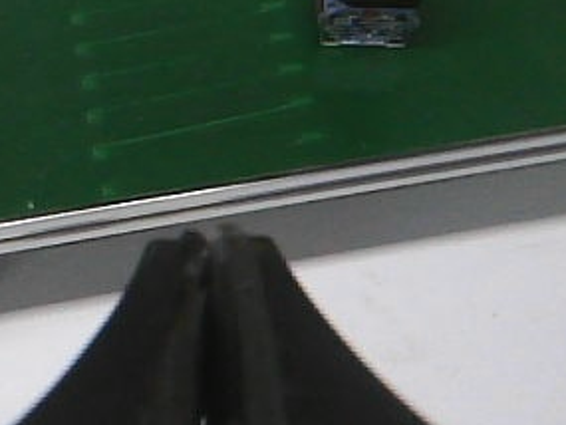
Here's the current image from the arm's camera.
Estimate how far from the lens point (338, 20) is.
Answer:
13.6 inches.
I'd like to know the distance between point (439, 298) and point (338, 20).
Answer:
4.7 inches.
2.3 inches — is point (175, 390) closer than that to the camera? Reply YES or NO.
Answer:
NO.
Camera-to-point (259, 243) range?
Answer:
4.5 inches.
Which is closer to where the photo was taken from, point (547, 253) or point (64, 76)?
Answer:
Point (64, 76).
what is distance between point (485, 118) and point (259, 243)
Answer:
9.7 inches.
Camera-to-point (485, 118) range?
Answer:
13.6 inches.
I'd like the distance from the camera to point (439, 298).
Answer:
15.5 inches.
